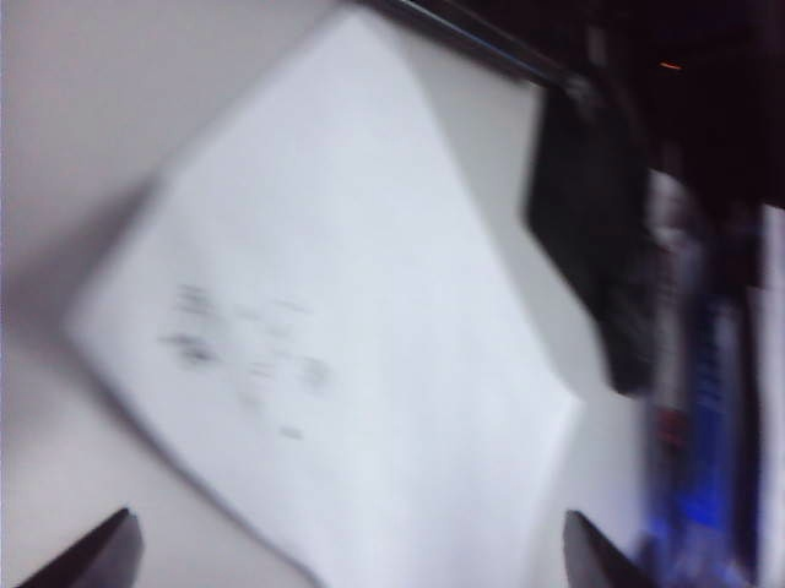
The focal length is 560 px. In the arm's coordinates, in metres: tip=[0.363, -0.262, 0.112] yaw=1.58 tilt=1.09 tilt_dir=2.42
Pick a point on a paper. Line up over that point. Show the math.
Paper: at (307, 319)
Going straight down, the gripper lands at: (103, 477)
Gap right in the image ≈ 0.066 m
Gap up in the image ≈ 0.052 m
Image right, in the arm's axes = (cos(yaw), sin(yaw)) = (cos(1.58), sin(1.58)) = (-0.009, 1.000)
Image up, in the arm's axes = (-sin(yaw), cos(yaw)) = (-1.000, -0.009)
Move = gap right * image right + gap up * image up = 0.066 * (-0.009, 1.000) + 0.052 * (-1.000, -0.009) = (-0.053, 0.066) m
Goal = tip + move = (0.363, -0.262) + (-0.053, 0.066) = (0.310, -0.196) m
Length of the move = sqrt((-0.053)^2 + 0.066^2) = 0.085 m
Lined up to begin with (within 0.02 m)? 0.085 >= 0.02, so no
